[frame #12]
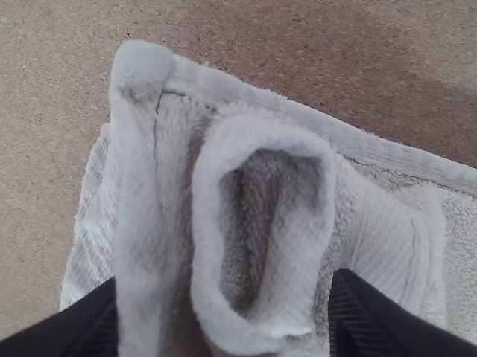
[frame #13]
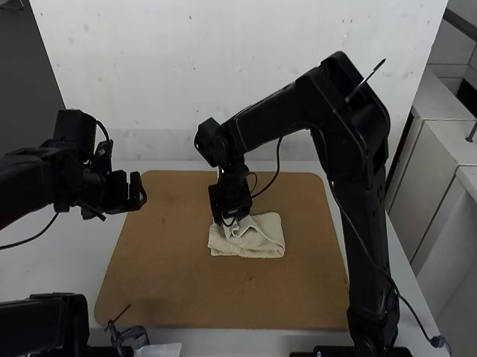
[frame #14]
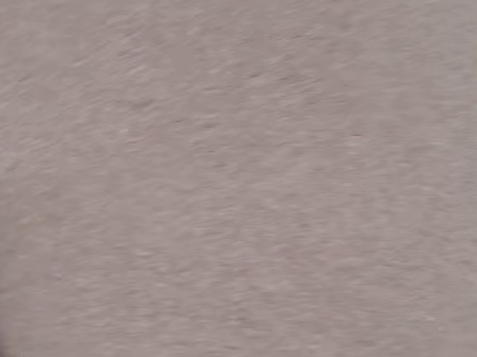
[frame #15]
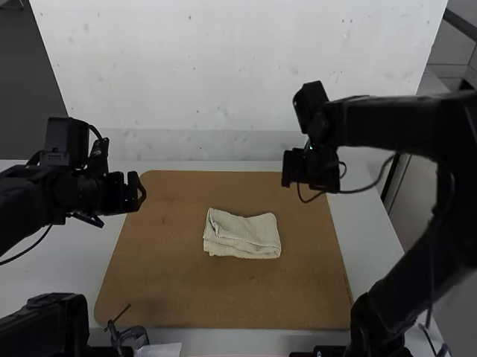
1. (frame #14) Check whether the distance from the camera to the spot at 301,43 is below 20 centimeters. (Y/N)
N
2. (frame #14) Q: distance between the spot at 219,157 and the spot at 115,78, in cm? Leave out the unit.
4.5
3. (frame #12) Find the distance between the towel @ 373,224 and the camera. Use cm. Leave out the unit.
14.2
